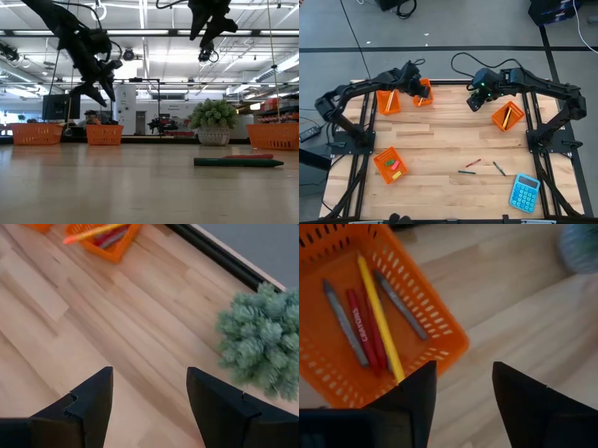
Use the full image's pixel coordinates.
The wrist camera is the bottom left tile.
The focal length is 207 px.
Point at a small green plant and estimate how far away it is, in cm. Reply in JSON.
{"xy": [277, 338], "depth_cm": 22.3}
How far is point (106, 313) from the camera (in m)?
0.40
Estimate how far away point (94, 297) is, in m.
0.41
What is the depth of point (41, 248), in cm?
44.4
